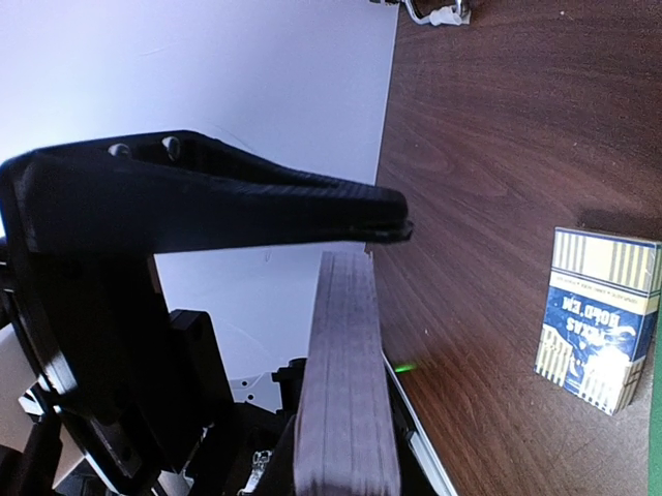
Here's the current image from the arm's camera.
From the viewpoint of this photo, the point at (242, 161) is 3.5 inches away.
In camera coordinates, the point at (164, 55) has a depth of 15.3 inches.
The depth of the point at (197, 330) is 4.8 inches.
Seen from the camera, the point at (177, 102) lies further off than the point at (581, 275) by about 10.7 inches.
Looking through the camera, the point at (609, 324) is about 5.4 inches away.
Seen from the camera, the point at (553, 57) lies at a depth of 7.0 inches.
The distance separating the point at (553, 57) and the point at (609, 324) is roughly 6.7 inches.
